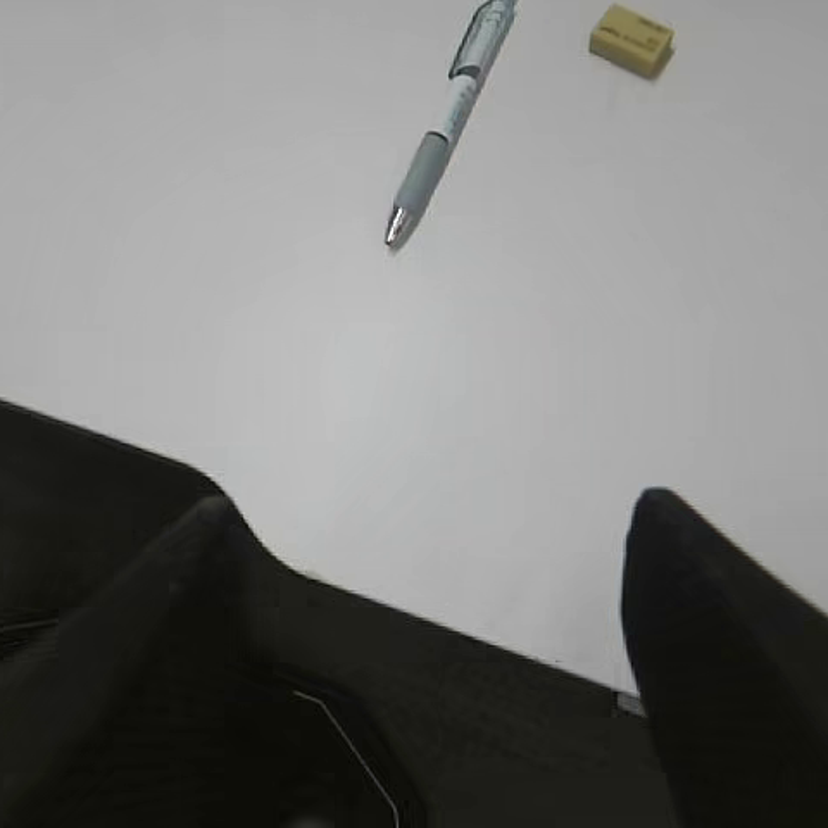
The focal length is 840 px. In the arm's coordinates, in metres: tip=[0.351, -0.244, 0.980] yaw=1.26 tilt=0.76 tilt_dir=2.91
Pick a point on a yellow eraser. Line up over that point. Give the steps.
Yellow eraser: at (627, 38)
Spot straight below the gripper: (473, 627)
Gap right in the image: about 0.074 m
Gap up in the image: about 0.247 m
Image right, in the arm's axes = (cos(yaw), sin(yaw)) = (cos(1.26), sin(1.26)) = (0.306, 0.952)
Image up, in the arm's axes = (-sin(yaw), cos(yaw)) = (-0.952, 0.306)
Move = gap right * image right + gap up * image up = 0.074 * (0.306, 0.952) + 0.247 * (-0.952, 0.306) = (-0.212, 0.146) m
Goal = tip + move = (0.351, -0.244) + (-0.212, 0.146) = (0.139, -0.098) m
Length of the move = sqrt((-0.212)^2 + 0.146^2) = 0.257 m
Already lined up (within 0.02 m)? 0.257 >= 0.02, so no
